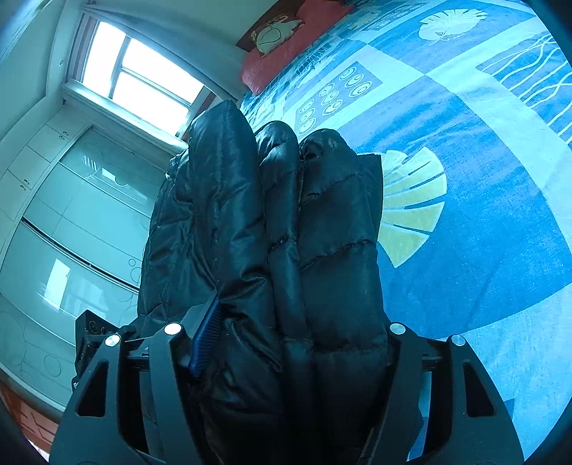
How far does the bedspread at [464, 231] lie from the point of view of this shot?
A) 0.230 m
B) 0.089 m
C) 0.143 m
B

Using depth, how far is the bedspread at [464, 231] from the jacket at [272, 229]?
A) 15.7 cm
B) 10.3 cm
B

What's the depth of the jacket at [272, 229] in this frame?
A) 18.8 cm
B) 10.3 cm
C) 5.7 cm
B

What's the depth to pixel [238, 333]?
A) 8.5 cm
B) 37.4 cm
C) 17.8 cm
A

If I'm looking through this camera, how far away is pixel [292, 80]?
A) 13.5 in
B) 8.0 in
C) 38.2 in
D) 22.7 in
D

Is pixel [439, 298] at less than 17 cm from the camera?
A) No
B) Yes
B

